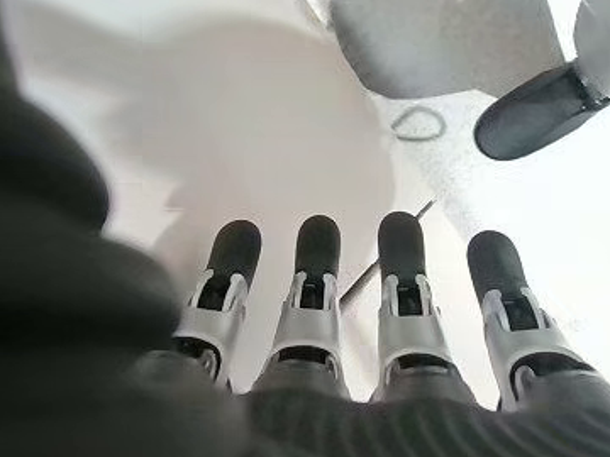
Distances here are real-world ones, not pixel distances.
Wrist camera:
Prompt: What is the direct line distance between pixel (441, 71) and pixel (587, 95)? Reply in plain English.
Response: The distance of pixel (441, 71) from pixel (587, 95) is about 14.5 cm.

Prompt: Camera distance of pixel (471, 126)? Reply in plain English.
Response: From where the picture was taken, pixel (471, 126) is about 52.8 cm away.

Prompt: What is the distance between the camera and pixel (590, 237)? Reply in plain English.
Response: As far as I can tell, pixel (590, 237) is 50.8 cm from the camera.

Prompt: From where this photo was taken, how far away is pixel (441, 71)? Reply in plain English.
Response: Pixel (441, 71) appears at a camera distance of 52.8 cm.

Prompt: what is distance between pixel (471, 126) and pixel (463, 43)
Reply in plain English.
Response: A string stretched from pixel (471, 126) to pixel (463, 43) would measure 8.3 cm.

